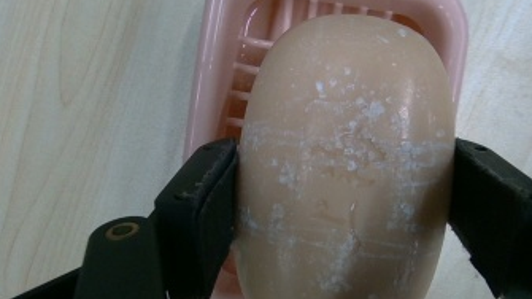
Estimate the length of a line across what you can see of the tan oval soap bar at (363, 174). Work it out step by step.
Actual size ≈ 5.1 cm
Edges: (240, 169), (450, 179)
Apparent size = sqrt((450 - 240)^2 + (179 - 169)^2) = 210 px
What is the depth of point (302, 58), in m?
0.080
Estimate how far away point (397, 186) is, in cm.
7.7
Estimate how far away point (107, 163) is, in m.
0.145
